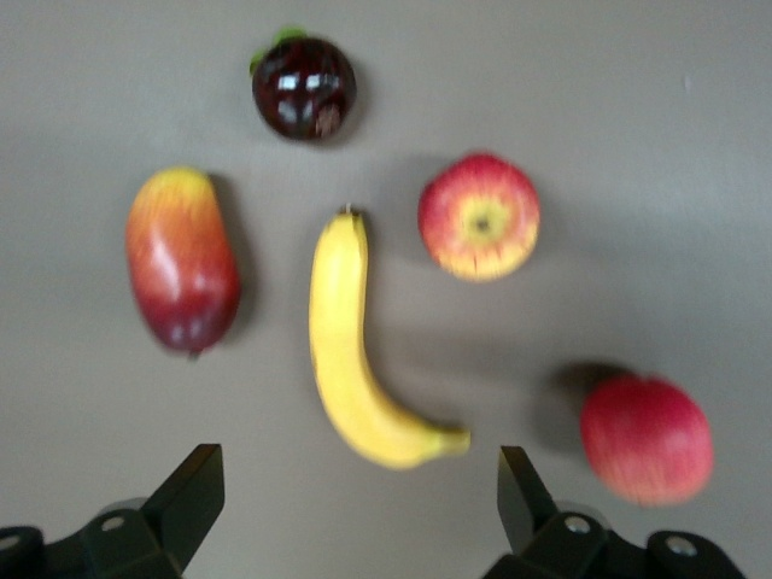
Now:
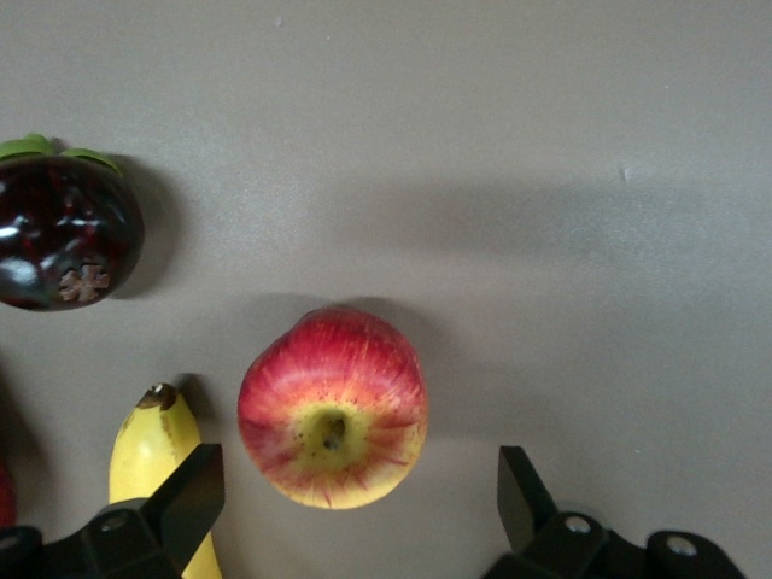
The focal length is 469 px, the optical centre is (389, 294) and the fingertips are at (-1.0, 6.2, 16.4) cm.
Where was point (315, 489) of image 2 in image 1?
[469, 254]
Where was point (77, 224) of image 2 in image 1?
[329, 81]
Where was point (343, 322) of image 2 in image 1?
[492, 158]
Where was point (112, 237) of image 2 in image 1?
[345, 94]
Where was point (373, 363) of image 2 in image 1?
[513, 179]
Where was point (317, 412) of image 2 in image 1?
[476, 206]
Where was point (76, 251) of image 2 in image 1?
[327, 98]
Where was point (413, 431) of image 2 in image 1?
[532, 227]
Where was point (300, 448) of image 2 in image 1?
[462, 229]
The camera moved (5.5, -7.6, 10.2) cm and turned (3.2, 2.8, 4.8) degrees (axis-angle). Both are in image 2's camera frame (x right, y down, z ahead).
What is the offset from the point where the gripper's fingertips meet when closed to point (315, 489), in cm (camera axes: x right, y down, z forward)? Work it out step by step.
Same point in image 1: (469, 254)
Lens distortion: small
With the camera's turn undone = (469, 254) rotated by (-3.2, -2.8, -4.8) degrees = (443, 275)
Shift in y = 275 - 489 = -214 px
Pixels from centre = 275 - 294 = -19 px
Depth = (focal length × move down - pixels from centre × move ahead) / shift = (469 × (-7.6) - (-19) × 10.2) / (-214) = (-3564.4 - (-193.8)) / (-214) = -3370.6 / (-214) = 15.8 cm
Right of the camera = (x - centre x) × depth / focal length = (315 - 389) × 15.8 / 469 = -2.5 cm
Down from the camera = (y - centre y) × depth / focal length = (489 - 294) × 15.8 / 469 = 6.6 cm
From the fingertips = (right, down, depth) - fingertips = (-2.5, 6.6, 15.8) - (-1.0, 6.2, 16.4) = (-1.5, 0.4, -0.6) cm
Between the fingers? yes
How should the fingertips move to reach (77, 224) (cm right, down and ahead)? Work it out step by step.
Same point in image 1: (329, 81)
Lens distortion: small
With the camera's turn undone = (329, 81) rotated by (-3.2, -2.8, -4.8) degrees = (291, 117)
Shift in x = 291 - 77 = 214 px
Pixels from centre = 291 - 389 = -98 px
Depth = (focal length × move right - pixels from centre × move ahead) / shift = (469 × 5.5 - (-98) × 10.2) / 214 = (2579.5 - (-999.6)) / 214 = 3579.1 / 214 = 16.7 cm
Right of the camera = (x - centre x) × depth / focal length = (77 - 389) × 16.7 / 469 = -11.1 cm
Down from the camera = (y - centre y) × depth / focal length = (224 - 294) × 16.7 / 469 = -2.5 cm
From the fingertips = (right, down, depth) - fingertips = (-11.1, -2.5, 16.7) - (-1.0, 6.2, 16.4) = (-10.1, -8.7, 0.3) cm
Between the fingers? no
